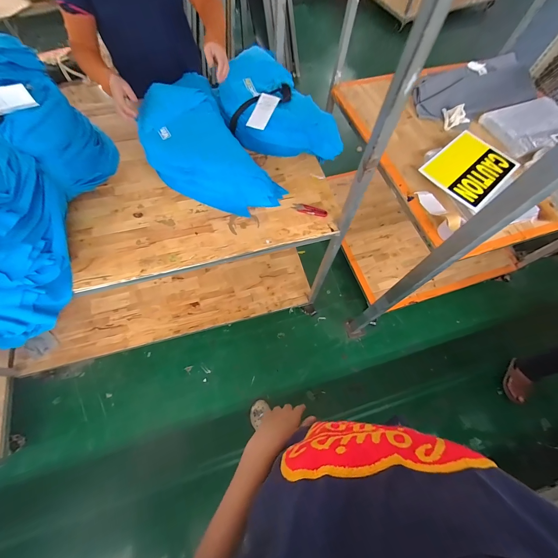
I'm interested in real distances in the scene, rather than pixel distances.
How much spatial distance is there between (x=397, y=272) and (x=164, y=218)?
130.2 cm

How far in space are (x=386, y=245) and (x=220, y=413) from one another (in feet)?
4.464

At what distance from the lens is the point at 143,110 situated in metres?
0.907

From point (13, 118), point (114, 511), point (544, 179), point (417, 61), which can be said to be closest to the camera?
point (417, 61)

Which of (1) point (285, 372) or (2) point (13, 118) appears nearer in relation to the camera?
(2) point (13, 118)

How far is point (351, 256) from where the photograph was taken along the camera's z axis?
5.132 ft

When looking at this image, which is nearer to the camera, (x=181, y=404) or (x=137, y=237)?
(x=137, y=237)

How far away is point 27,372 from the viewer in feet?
4.139

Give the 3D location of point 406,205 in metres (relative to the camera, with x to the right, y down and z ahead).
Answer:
(0.480, -0.278, 0.988)

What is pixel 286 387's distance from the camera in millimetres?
1450

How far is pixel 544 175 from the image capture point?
48.5 cm

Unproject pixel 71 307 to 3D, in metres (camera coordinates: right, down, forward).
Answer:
(-1.033, 0.143, 1.307)

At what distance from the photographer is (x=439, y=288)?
1533mm

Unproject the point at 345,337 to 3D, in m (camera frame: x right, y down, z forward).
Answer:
(0.393, 0.344, 1.544)

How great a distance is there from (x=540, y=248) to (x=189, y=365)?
211.1cm

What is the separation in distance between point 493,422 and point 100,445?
84.78 inches

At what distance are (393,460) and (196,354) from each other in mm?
1279

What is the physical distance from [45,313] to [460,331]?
74.66 inches

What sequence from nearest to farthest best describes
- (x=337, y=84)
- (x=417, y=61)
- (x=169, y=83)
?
1. (x=417, y=61)
2. (x=169, y=83)
3. (x=337, y=84)

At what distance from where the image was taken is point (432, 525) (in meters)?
0.193

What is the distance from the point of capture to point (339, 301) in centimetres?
157.8

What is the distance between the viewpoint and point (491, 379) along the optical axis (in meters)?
1.508
